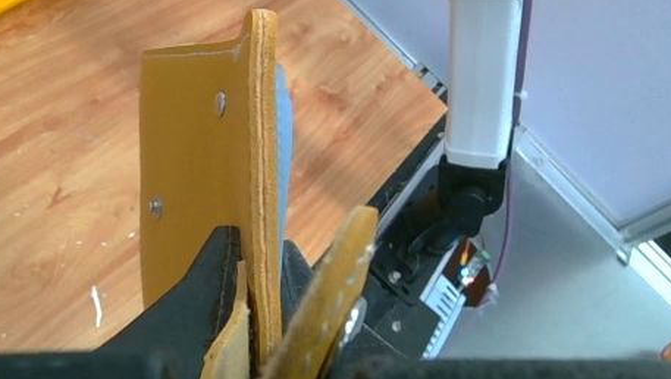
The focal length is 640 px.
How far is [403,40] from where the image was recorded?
96.9 cm

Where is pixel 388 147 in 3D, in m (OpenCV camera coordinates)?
(0.062, -0.052, 0.781)

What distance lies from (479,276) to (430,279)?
0.076 meters

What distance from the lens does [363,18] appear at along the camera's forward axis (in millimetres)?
968

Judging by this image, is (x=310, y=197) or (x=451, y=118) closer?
(x=451, y=118)

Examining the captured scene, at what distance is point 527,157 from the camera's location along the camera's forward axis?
3.072 feet

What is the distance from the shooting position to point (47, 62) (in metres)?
0.574

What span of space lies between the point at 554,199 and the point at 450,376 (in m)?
0.935

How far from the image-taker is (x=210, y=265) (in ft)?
0.386

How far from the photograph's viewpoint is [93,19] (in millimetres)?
626

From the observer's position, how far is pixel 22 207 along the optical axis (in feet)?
1.632

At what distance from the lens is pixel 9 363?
0.109 ft

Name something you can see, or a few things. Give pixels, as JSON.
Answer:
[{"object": "card holder", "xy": [212, 159]}]

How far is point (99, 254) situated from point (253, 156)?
1.460 feet

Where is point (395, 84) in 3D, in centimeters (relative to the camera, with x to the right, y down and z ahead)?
(7.7, -14.0, 85.1)

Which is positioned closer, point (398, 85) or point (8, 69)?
point (8, 69)

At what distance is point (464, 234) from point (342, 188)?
0.138 m

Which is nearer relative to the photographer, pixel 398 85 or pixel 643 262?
pixel 398 85
